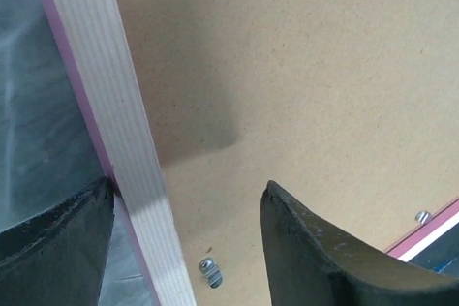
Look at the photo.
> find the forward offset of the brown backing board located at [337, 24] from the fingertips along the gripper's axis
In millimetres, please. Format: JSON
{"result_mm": 70}
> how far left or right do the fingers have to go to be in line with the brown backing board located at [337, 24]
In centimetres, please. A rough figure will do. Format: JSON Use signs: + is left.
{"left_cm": -6}
